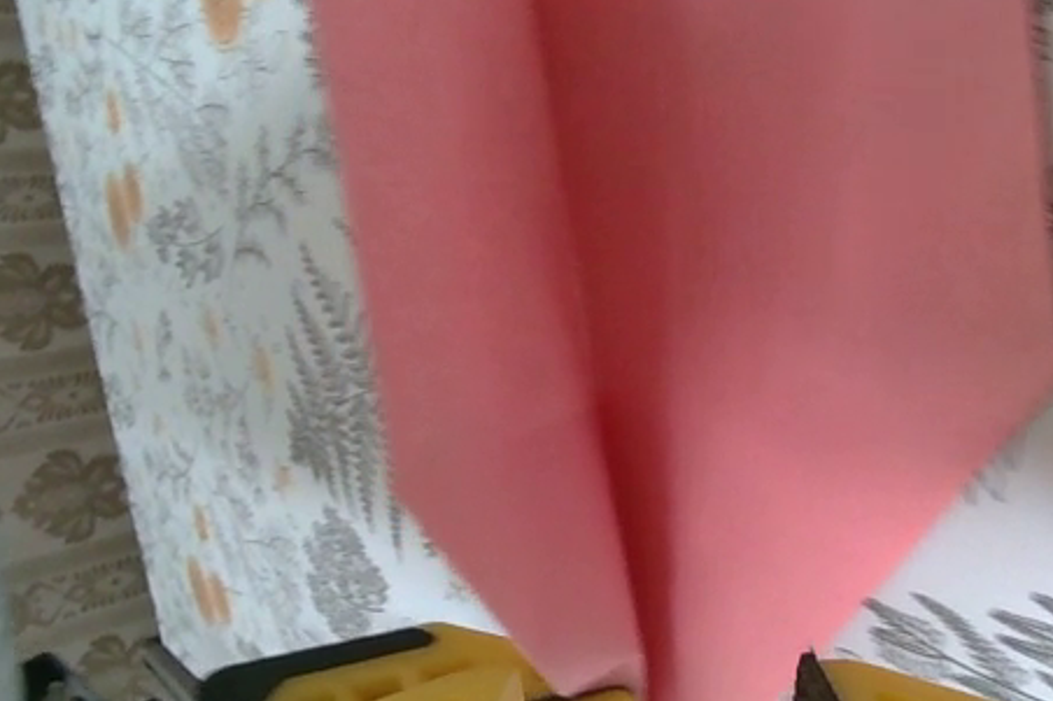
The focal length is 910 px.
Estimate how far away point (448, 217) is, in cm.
10.9
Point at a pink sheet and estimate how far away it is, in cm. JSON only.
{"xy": [774, 54], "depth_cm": 12.8}
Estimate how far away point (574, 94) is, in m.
0.160
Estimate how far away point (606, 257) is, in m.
0.161
